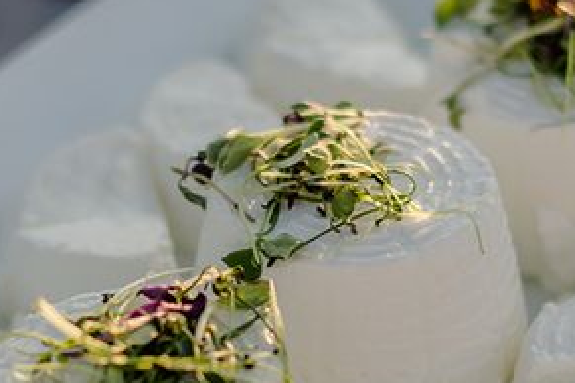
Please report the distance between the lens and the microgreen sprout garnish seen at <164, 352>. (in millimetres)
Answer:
about 1030 mm
